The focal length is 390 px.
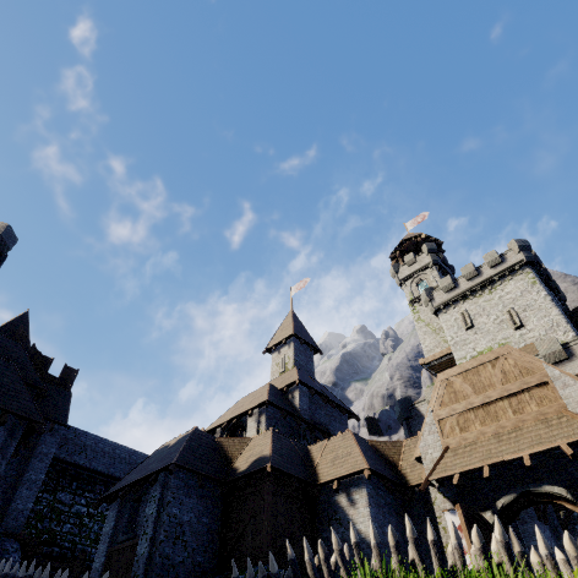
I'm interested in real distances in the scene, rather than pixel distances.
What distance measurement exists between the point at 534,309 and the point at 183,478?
34.8 meters

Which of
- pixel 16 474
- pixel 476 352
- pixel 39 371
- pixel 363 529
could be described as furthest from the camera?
pixel 476 352

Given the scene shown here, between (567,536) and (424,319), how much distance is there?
139 feet

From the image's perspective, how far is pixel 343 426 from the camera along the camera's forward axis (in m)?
30.1

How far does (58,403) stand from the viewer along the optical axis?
934 inches

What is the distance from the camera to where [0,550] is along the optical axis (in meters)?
17.3

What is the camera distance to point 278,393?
27755 mm

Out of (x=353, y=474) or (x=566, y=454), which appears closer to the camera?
(x=566, y=454)

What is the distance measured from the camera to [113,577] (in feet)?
52.3

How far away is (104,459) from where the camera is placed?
96.1 feet

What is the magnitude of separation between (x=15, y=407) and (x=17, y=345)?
723cm

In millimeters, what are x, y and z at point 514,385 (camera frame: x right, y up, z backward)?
(8425, -3668, -15185)

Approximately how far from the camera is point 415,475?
18.7 meters

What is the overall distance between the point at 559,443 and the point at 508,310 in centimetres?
2956

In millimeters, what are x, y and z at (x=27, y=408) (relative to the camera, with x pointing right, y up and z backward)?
(-11619, -5337, -16431)

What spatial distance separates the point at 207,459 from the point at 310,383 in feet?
40.5

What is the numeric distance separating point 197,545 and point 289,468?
16.6ft

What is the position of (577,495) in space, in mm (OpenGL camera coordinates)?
(8676, -6288, -12227)

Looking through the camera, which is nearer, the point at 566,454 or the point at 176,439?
the point at 566,454

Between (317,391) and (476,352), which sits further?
(476,352)

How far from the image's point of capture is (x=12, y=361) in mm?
20082

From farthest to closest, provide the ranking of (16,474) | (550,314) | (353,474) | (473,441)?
(550,314), (16,474), (353,474), (473,441)

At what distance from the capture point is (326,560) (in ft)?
33.4
